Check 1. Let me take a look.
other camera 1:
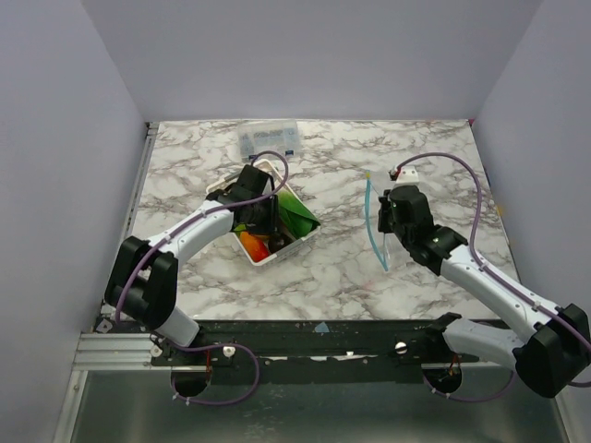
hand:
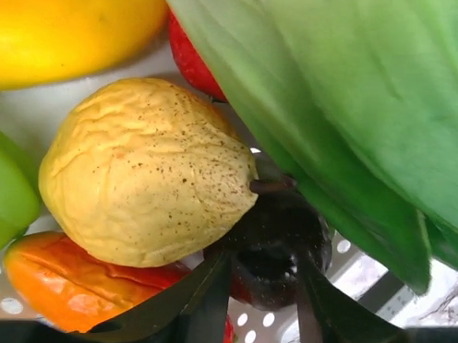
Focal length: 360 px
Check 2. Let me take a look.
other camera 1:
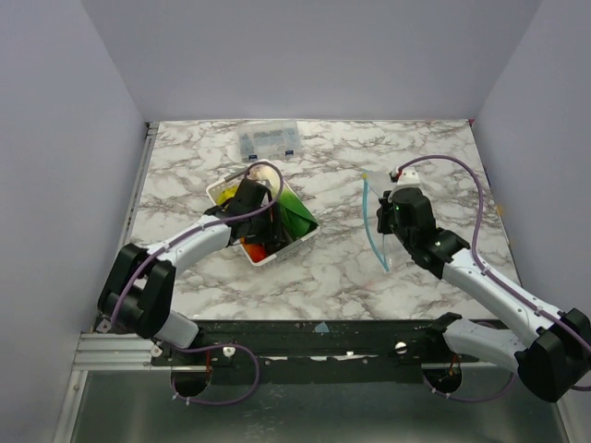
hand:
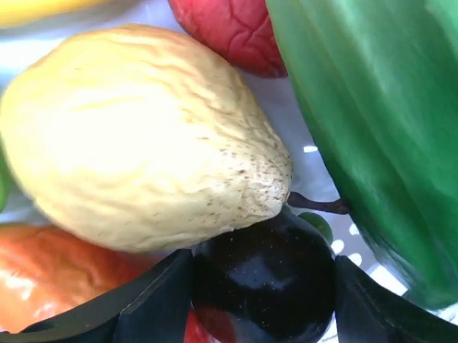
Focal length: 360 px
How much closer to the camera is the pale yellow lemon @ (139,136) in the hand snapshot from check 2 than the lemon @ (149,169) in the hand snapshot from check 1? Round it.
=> 2 centimeters
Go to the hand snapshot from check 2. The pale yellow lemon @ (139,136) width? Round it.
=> 7 centimeters
